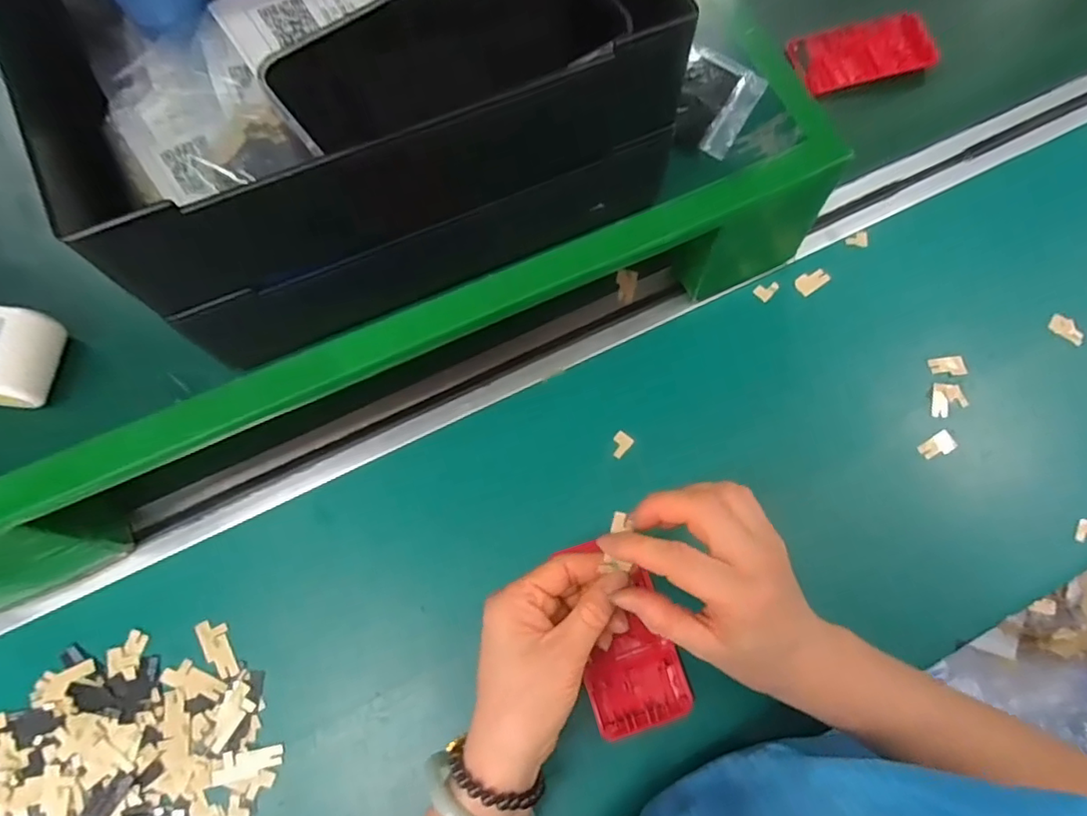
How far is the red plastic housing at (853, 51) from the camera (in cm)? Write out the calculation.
Edges: (795, 71), (933, 37)
Actual size ≈ 12.6 cm
Size in the image = sqrt((933 - 795)^2 + (71 - 37)^2) = 142 px
Focal length ≈ 580 px
Distance from the camera = focal length * actual size / size in the image = 580 * 12.6 / 142 = 51.5 cm
